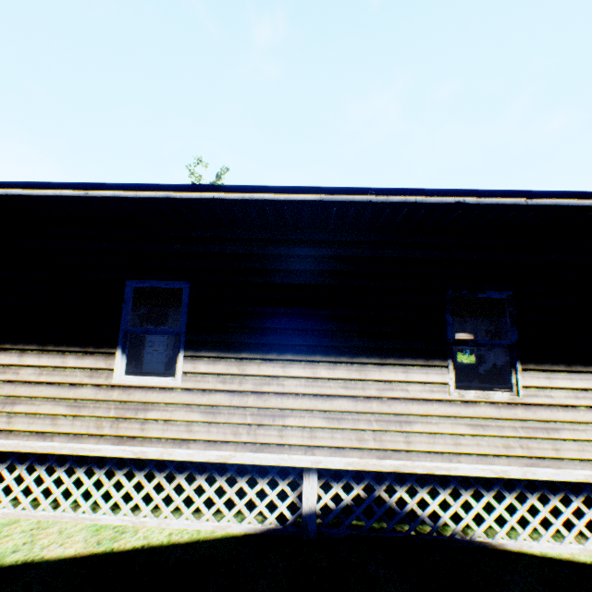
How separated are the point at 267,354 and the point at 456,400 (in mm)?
2831

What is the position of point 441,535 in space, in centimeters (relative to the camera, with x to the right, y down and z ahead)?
(202, 332, 411)

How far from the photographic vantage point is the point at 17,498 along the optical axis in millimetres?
4816

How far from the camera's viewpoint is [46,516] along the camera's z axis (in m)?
4.29

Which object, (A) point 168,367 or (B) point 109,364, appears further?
(A) point 168,367

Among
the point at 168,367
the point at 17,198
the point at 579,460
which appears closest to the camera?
the point at 17,198

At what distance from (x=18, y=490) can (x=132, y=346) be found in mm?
10986

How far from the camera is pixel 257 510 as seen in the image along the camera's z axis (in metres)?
4.23

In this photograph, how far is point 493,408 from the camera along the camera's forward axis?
14.0 feet

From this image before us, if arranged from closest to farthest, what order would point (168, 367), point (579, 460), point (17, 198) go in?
point (17, 198) < point (579, 460) < point (168, 367)

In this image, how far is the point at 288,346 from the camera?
4.50 m

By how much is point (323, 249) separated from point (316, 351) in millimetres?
1600

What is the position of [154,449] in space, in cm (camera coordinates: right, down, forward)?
(-204, 221, 427)

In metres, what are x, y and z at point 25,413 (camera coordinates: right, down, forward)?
(-4.08, 1.78, 4.46)

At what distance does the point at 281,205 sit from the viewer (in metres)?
3.72

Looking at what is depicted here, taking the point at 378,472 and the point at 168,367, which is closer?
the point at 378,472

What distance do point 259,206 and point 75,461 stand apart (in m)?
4.65

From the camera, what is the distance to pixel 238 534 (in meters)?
4.12

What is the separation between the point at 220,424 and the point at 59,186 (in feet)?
12.3

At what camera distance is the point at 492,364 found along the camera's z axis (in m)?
13.9

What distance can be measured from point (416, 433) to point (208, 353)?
10.7 feet

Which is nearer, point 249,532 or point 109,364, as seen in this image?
point 249,532

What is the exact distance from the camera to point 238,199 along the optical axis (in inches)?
142
